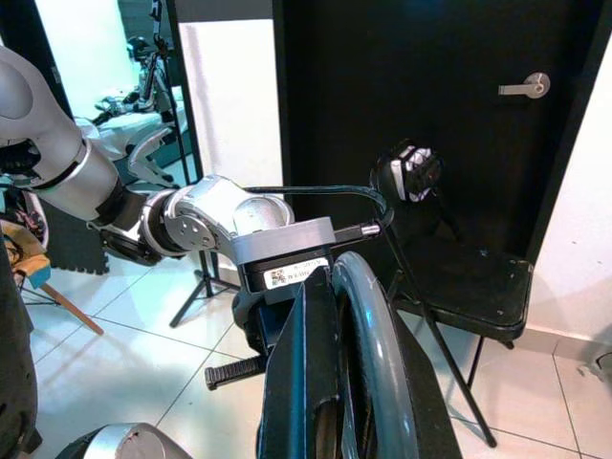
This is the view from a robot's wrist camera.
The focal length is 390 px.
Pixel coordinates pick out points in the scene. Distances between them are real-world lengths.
How far from pixel (482, 311) is pixel (608, 49)?
Answer: 0.663 meters
How far from pixel (560, 200) is pixel (143, 358)?
Answer: 1.389 meters
How far from pixel (604, 427) is pixel (599, 295)?
Answer: 0.351 meters
Say the depth of pixel (560, 200).
Answer: 1.052 meters
